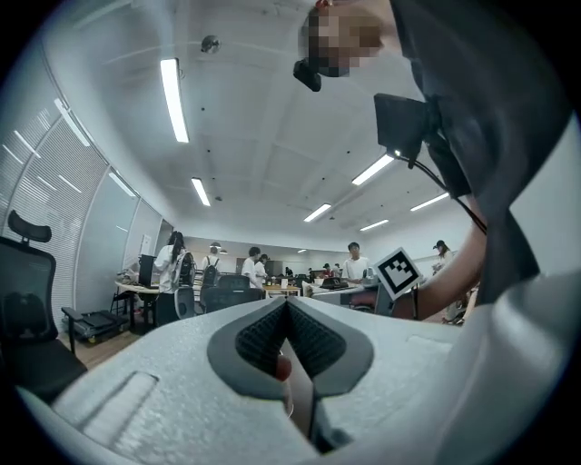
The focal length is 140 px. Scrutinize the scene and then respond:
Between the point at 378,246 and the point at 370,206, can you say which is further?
the point at 378,246

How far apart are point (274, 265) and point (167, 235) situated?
14.128 feet

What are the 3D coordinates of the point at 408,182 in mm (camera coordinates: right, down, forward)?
(3587, -1463, 3222)

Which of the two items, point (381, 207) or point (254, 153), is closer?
point (254, 153)

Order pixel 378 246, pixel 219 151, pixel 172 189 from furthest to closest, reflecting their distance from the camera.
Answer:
pixel 378 246 → pixel 172 189 → pixel 219 151

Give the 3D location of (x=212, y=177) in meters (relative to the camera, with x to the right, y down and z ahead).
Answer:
(-2.275, -1.612, 3.700)

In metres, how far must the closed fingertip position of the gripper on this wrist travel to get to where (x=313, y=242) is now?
5.925

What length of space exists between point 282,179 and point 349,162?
1.927 meters

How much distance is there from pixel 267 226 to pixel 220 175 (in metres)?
2.562

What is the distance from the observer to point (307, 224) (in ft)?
19.754

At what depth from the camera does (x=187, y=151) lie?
254.3cm

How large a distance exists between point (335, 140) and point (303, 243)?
13.362 feet

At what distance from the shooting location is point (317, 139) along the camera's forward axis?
2623 millimetres

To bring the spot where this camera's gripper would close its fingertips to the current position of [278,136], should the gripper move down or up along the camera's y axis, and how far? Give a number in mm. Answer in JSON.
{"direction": "up", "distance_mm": 2071}

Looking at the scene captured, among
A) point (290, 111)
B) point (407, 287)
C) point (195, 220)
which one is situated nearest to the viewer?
point (407, 287)

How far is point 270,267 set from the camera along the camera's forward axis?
5.987m

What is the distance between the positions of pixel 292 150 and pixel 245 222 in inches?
126.19

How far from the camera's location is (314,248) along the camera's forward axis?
586.1cm

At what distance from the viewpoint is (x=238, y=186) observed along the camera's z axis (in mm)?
4215

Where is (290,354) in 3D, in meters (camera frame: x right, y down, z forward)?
(0.009, 0.607, 0.538)

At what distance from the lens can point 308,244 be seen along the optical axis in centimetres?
581.7

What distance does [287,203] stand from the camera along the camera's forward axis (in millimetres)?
5185

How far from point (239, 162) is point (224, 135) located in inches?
32.89

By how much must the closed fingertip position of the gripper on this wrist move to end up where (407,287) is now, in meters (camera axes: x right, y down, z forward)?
(0.168, 0.031, 0.048)

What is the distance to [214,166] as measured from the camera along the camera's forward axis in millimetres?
3279

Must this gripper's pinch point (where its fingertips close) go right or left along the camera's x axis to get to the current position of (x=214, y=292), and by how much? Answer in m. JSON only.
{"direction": "left", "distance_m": 0.630}

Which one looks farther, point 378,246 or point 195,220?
point 378,246
